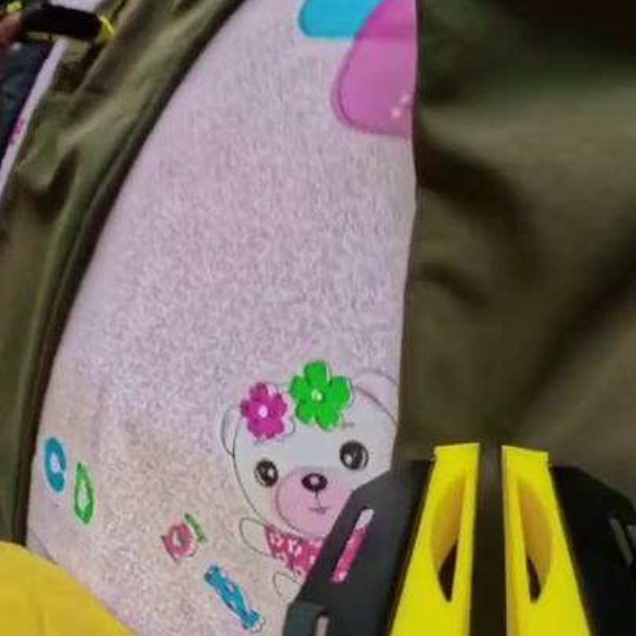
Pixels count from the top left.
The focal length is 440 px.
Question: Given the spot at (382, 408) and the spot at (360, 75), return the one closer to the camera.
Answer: Pretty sure it's the spot at (382, 408).

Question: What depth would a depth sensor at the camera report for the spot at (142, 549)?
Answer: Looks like 28.6 centimetres.

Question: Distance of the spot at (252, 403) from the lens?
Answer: Looks like 24.9 centimetres.

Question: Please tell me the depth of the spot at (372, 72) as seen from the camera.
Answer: Maybe 25.6 centimetres.

